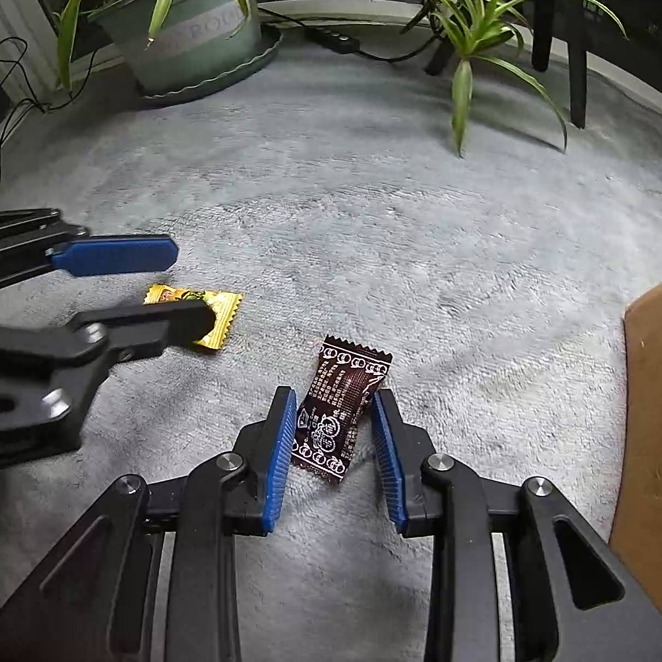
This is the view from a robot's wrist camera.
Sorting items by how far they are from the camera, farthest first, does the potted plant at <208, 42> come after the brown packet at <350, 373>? no
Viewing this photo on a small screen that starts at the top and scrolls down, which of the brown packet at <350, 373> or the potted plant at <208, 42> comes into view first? the potted plant
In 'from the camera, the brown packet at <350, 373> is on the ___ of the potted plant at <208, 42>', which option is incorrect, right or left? left
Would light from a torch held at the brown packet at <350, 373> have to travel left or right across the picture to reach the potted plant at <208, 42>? left
